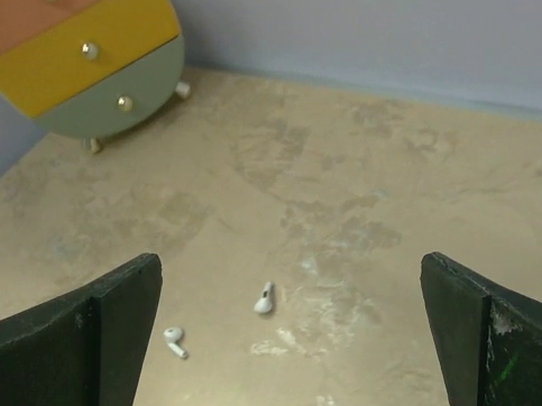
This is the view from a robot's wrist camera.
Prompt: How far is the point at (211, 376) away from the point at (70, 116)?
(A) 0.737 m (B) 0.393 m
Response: B

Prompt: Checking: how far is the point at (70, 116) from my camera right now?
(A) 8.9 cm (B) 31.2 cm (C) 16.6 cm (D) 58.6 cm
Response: D

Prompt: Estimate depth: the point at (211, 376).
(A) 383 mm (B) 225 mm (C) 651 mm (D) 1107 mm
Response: A

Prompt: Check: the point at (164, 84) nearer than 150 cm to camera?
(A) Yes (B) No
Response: A

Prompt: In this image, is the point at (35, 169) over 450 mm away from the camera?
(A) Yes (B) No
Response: A

